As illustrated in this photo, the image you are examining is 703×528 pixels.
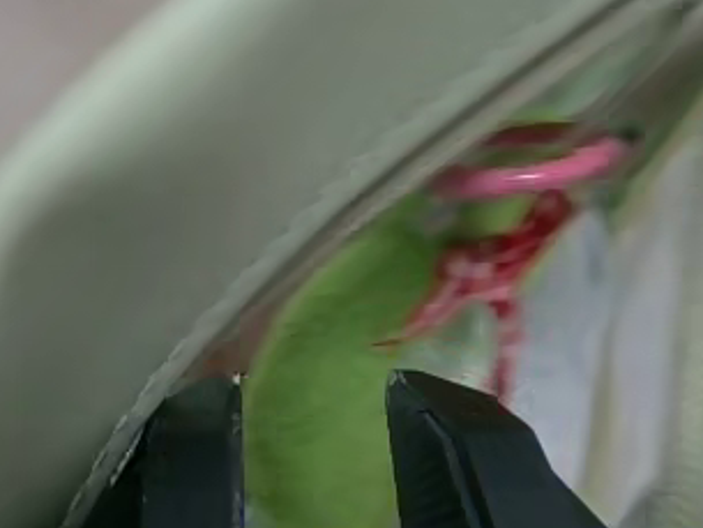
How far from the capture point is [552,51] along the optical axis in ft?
0.258

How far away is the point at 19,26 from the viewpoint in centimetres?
22.0

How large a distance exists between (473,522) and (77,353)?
0.033 metres

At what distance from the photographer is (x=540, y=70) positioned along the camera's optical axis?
80 millimetres

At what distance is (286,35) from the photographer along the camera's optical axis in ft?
0.231

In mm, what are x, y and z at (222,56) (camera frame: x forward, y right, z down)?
(70, -10, -16)

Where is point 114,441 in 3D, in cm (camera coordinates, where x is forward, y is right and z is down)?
(7.1, -1.9, 1.4)

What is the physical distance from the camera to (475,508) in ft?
0.231

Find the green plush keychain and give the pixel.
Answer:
(314, 406)

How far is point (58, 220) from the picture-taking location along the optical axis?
64 mm

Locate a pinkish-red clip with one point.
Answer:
(517, 176)

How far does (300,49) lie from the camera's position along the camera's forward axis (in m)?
0.071

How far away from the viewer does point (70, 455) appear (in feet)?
0.225
